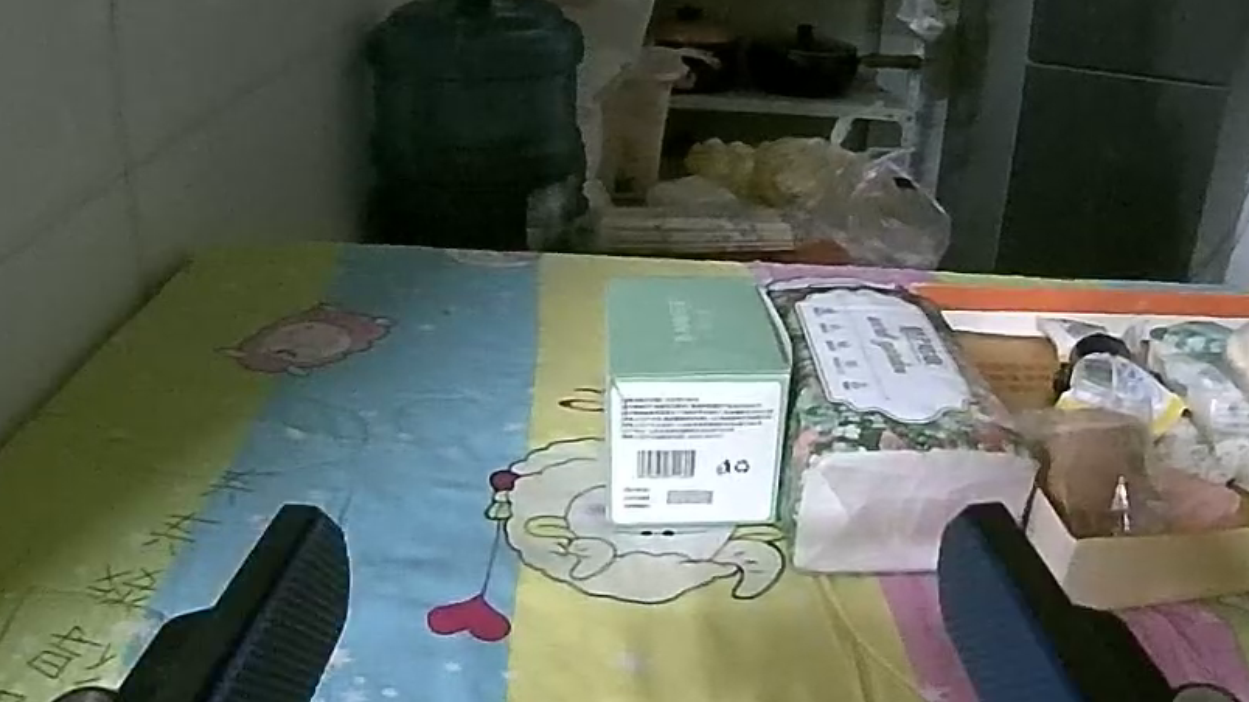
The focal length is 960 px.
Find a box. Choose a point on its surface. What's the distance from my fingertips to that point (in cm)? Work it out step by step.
Where the fingertips would meet: at (648, 507), depth: about 13.1 cm
Box: at (696, 351), depth: about 34.4 cm
Forward = object depth - fingertip depth = 34.4 - 13.1 = 21.3 cm
Right of the fingertips: about 1.7 cm
Down from the fingertips: about -0.1 cm
Total distance = sqrt(forward^2 + right^2 + down^2) = sqrt(21.3^2 + 1.7^2 + (-0.1)^2) = 21.4 cm
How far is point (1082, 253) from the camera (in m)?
2.115
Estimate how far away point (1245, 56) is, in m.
2.005
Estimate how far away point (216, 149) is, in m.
0.650
